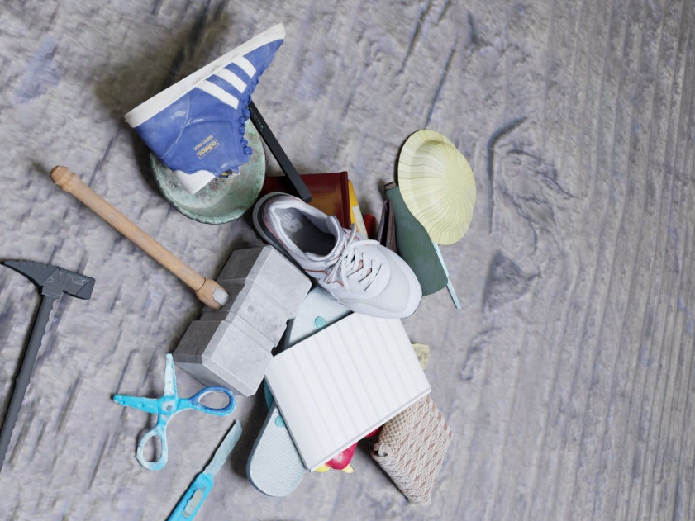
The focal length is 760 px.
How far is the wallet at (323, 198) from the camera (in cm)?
97.0
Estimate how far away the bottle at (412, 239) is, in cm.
112.0
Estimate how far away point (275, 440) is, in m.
0.927
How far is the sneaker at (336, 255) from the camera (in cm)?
89.6
